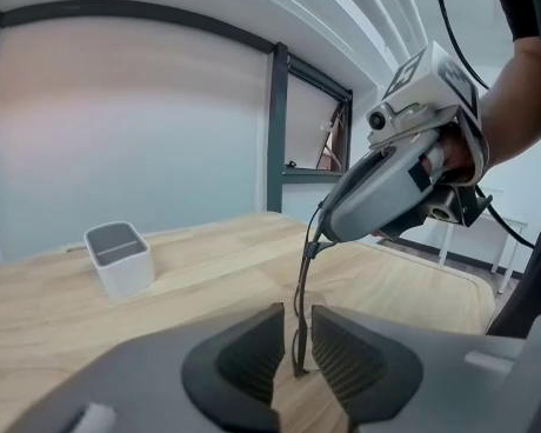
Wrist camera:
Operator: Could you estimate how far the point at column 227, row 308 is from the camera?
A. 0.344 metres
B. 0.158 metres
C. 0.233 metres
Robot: C. 0.233 metres
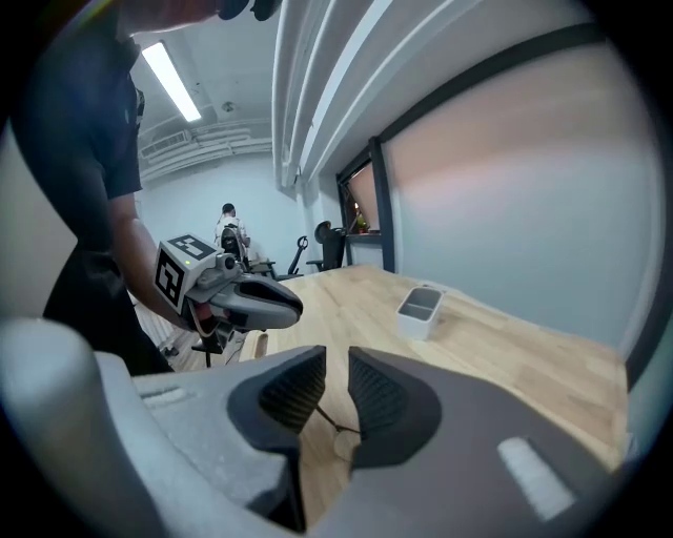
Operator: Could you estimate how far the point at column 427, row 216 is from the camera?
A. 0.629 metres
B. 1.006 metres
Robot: B. 1.006 metres
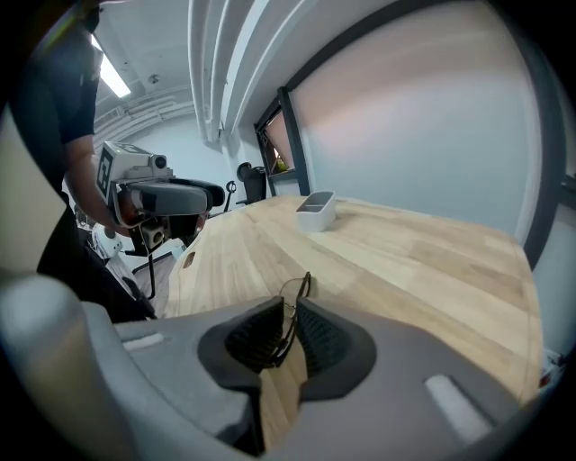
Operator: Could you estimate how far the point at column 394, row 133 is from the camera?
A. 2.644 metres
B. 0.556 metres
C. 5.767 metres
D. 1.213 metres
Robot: B. 0.556 metres
